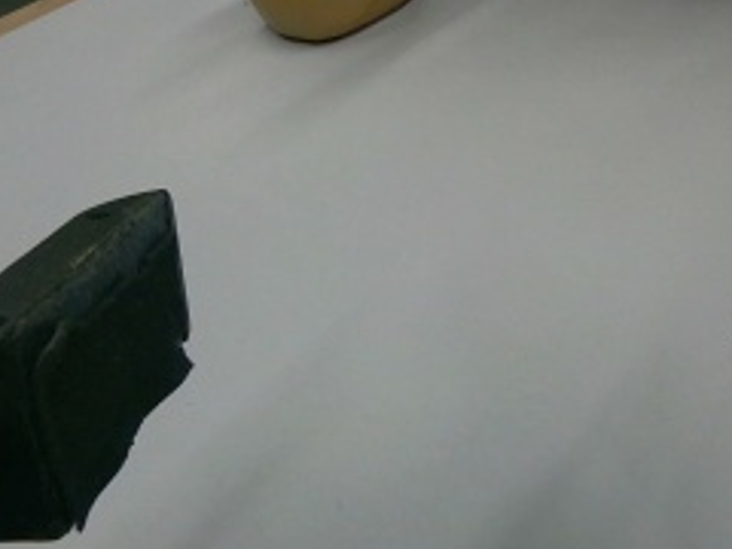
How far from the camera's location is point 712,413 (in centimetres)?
14.1

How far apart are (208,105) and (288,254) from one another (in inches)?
4.43

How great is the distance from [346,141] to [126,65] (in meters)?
0.15

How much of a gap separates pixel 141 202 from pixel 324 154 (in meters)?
0.15

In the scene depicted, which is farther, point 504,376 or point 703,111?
point 703,111

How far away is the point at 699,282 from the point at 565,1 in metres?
0.18

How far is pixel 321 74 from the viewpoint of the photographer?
0.942 feet

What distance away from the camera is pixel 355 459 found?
0.15 metres

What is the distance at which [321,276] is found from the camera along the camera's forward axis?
199mm

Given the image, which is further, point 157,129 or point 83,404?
point 157,129

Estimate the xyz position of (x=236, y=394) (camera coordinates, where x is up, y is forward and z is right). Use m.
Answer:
(-0.031, 0.174, -0.033)

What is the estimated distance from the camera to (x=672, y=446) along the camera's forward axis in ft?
0.45

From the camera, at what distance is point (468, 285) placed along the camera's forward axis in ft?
0.60

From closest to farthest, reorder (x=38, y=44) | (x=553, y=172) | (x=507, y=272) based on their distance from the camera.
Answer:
(x=507, y=272), (x=553, y=172), (x=38, y=44)

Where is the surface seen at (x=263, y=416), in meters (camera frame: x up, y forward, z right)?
(-0.035, 0.167, -0.025)

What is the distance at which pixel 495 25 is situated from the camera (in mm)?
288

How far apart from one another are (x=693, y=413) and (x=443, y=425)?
0.06m

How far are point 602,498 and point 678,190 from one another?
103 mm

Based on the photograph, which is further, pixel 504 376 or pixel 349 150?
pixel 349 150

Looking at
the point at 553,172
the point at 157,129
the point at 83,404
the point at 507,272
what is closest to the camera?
the point at 83,404

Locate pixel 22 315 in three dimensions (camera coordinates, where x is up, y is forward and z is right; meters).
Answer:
(-0.004, 0.071, -0.035)

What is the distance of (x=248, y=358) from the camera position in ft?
0.60

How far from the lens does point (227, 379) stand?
0.585 feet
